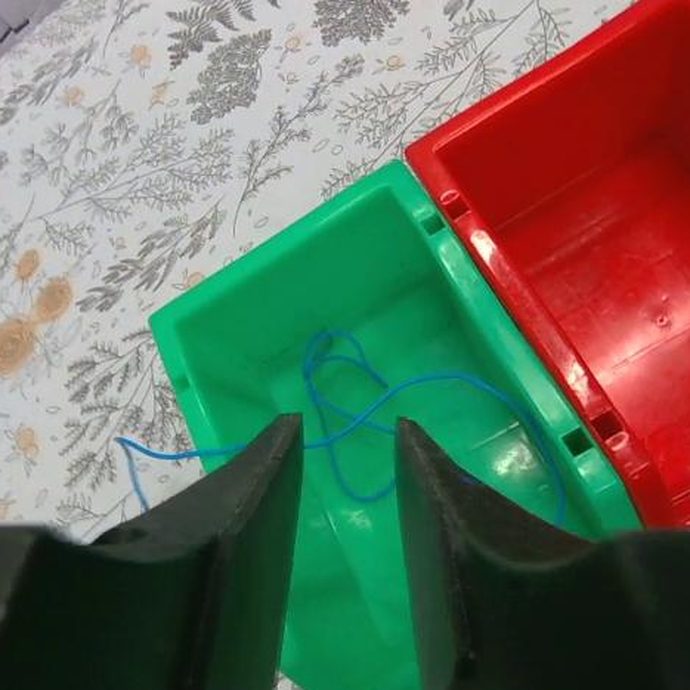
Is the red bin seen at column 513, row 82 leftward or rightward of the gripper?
Right
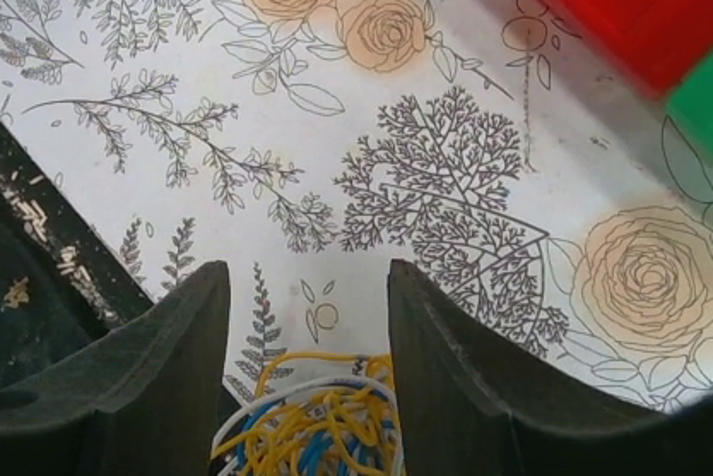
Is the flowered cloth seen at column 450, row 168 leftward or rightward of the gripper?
Right
